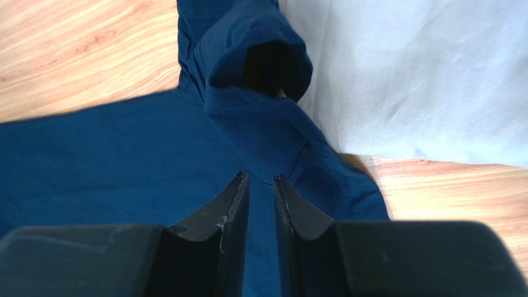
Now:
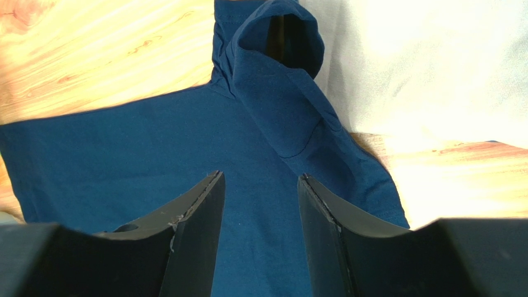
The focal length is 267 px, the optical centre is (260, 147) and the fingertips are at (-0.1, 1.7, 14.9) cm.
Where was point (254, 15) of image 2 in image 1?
[228, 41]
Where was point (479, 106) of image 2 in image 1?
[479, 131]
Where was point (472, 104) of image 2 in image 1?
[472, 128]
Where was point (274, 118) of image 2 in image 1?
[255, 148]
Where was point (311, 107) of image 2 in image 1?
[297, 133]
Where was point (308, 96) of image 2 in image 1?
[294, 124]
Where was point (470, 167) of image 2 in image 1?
[463, 179]
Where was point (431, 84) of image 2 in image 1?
[429, 106]
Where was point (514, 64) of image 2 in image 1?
[519, 84]
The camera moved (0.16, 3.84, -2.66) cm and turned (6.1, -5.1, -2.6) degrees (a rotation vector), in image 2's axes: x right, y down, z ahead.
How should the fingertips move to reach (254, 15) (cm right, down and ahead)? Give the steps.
In image 1: (228, 41)
Lens distortion: small
Without the rotation = (228, 41) rotated by (-6.1, 5.1, 2.6) degrees = (257, 72)
Shift in y = 72 - 15 = 57 px
Pixels from centre = 72 - 147 = -75 px
Depth = (focal length * move down - pixels from centre * move ahead) / shift = (267 * 3.84 - (-75) * (-2.66)) / 57 = (1025.28 - 199.5) / 57 = 825.78 / 57 = 14.5 cm
Right of the camera = (x - centre x) * depth / focal length = (254 - 260) * 14.5 / 267 = -0.3 cm
Down from the camera = (y - centre y) * depth / focal length = (15 - 147) * 14.5 / 267 = -7.2 cm
From the fingertips = (right, down, depth) - fingertips = (-0.3, -7.2, 14.5) - (-0.1, 1.7, 14.9) = (-0.2, -8.9, -0.4) cm
Between the fingers? no
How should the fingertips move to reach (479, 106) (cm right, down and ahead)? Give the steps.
In image 1: (479, 131)
Lens distortion: small
Without the rotation = (479, 131) rotated by (-6.1, 5.1, 2.6) degrees = (522, 171)
Shift in y = 171 - 106 = 65 px
Pixels from centre = 171 - 147 = 24 px
Depth = (focal length * move down - pixels from centre * move ahead) / shift = (267 * 3.84 - 24 * (-2.66)) / 65 = (1025.28 - (-63.84)) / 65 = 1089.12 / 65 = 16.8 cm
Right of the camera: about 14.0 cm
Down from the camera: about -2.6 cm
From the fingertips = (right, down, depth) - fingertips = (14.0, -2.6, 16.8) - (-0.1, 1.7, 14.9) = (14.1, -4.3, 1.9) cm
Between the fingers? no
